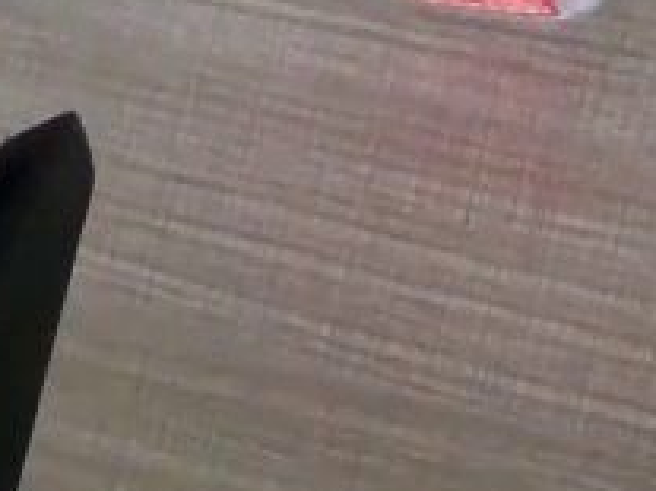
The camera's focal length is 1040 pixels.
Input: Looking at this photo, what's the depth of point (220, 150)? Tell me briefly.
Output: Looks like 24.1 centimeters.
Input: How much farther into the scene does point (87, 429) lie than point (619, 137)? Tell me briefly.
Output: By about 3.4 centimeters.
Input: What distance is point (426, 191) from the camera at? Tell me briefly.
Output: Approximately 22.5 centimeters.
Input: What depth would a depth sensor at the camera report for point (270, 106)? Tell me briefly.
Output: The depth is 23.8 centimeters.
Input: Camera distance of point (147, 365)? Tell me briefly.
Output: It's 24.2 centimeters away.
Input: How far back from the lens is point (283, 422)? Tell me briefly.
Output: Depth: 23.0 centimeters.
